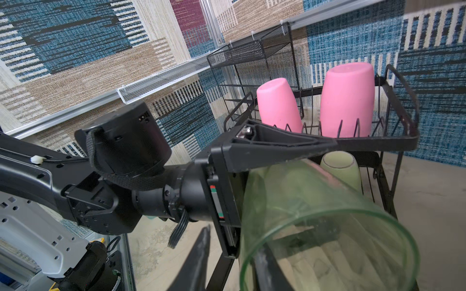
Distance of the dish rack seen at (x=378, y=137) from the gripper fingertips, in cm? Format: JSON
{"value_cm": 21.7}
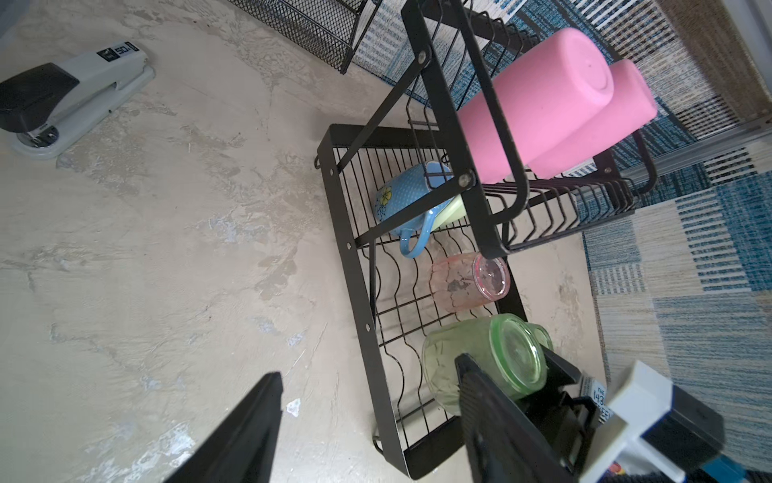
Distance of the stapler seen at (x=76, y=95) from the gripper fingertips, in cm? Format: JSON
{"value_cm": 37.6}
